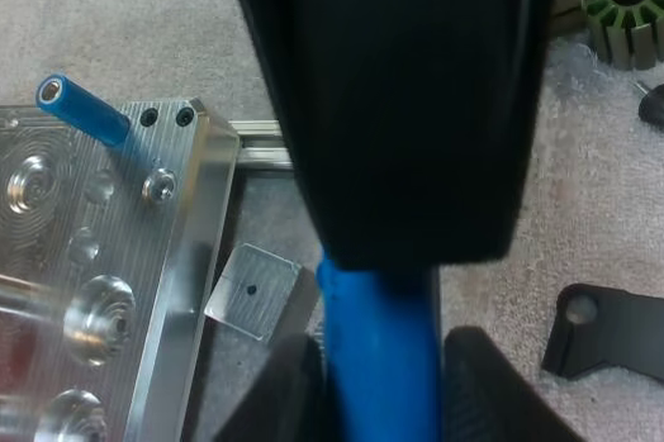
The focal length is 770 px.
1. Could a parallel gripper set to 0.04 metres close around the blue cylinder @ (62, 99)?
Yep
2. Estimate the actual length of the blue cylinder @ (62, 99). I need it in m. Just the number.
0.049
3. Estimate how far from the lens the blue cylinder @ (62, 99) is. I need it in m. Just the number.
0.355
